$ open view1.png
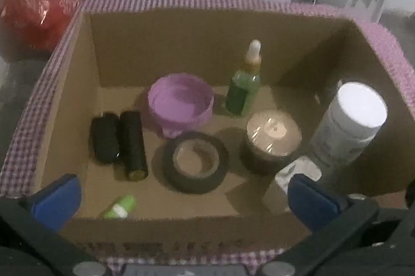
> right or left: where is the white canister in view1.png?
right
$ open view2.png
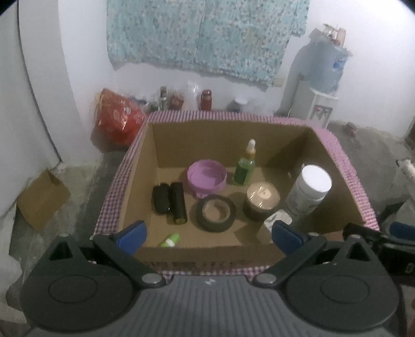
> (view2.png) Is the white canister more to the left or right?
right
